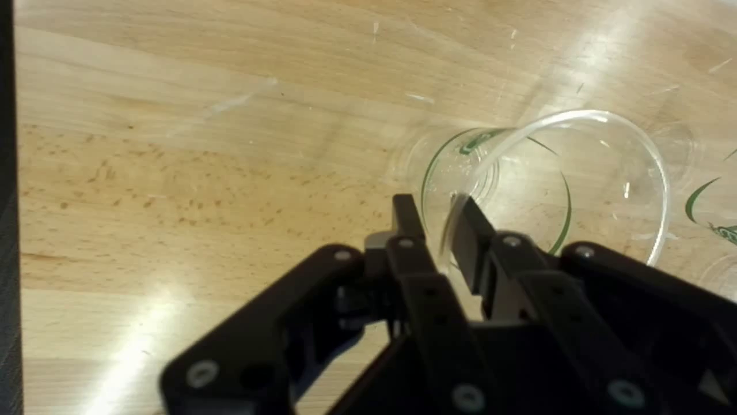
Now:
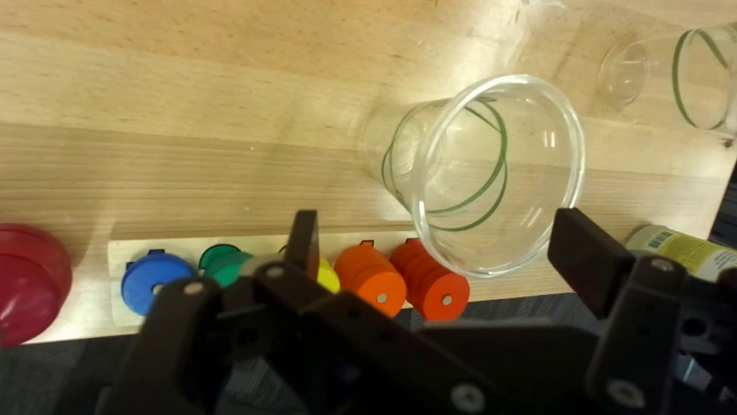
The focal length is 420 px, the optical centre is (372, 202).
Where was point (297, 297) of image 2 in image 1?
on the gripper
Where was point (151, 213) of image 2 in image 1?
out of view
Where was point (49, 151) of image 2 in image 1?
hidden
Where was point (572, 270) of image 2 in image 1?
on the gripper
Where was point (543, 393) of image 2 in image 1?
on the gripper
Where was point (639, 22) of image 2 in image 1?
out of view
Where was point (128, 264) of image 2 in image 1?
out of view
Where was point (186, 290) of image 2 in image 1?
on the gripper
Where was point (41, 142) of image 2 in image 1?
hidden
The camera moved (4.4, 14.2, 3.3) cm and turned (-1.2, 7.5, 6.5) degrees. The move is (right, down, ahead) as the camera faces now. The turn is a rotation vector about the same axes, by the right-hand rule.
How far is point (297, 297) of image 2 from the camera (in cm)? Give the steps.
Match in image 1: it moves with the camera, so can't triangulate
Estimated depth ≈ 10.1 cm
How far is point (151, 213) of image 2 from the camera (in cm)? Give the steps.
Match in image 1: out of view, so can't triangulate
Estimated depth ≈ 24.2 cm
